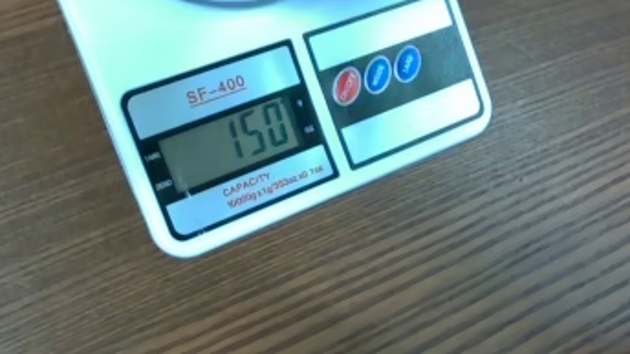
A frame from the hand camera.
* **closest to lens, pixel [281, 265] or pixel [618, 197]:** pixel [281, 265]
* **pixel [220, 178] depth value:** 21.3 cm
* **nearest pick (pixel [616, 248], pixel [281, 164]):** pixel [281, 164]
* **lens-to-pixel [495, 305] distance:** 26.0 cm
* **camera-to-pixel [625, 76] distance:** 30.3 cm
